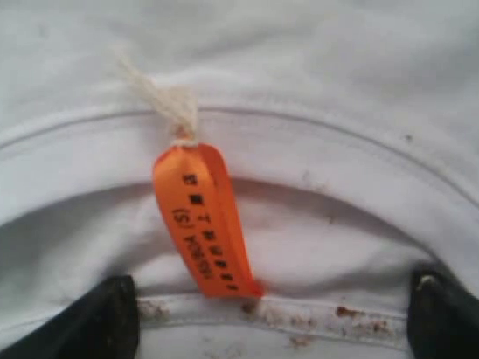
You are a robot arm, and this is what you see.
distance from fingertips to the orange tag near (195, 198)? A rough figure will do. approx 0.04 metres
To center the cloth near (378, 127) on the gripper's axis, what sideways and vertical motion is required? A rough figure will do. right: 0.03 metres, up: 0.05 metres
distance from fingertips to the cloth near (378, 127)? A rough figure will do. approx 0.06 metres
